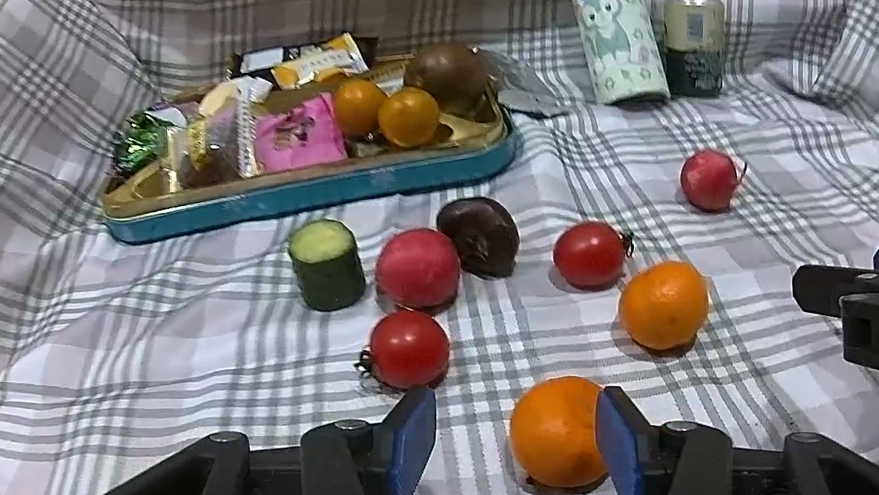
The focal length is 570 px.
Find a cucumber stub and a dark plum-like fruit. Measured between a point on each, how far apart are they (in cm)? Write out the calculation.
Cucumber stub: pixel (326, 264), depth ≈ 26.2 cm
Dark plum-like fruit: pixel (479, 235), depth ≈ 28.6 cm
Gap in the image plane ≈ 7.4 cm
Depth gap = 28.6 - 26.2 = 2.4 cm
Straight-line distance = √(gap in the image plane² + depth gap²) = √(7.4² + 2.4²) = 7.8 cm
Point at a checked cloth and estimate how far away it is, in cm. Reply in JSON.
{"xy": [130, 380], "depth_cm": 23.3}
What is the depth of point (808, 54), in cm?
49.0
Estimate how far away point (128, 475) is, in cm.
19.2
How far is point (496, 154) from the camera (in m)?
0.36
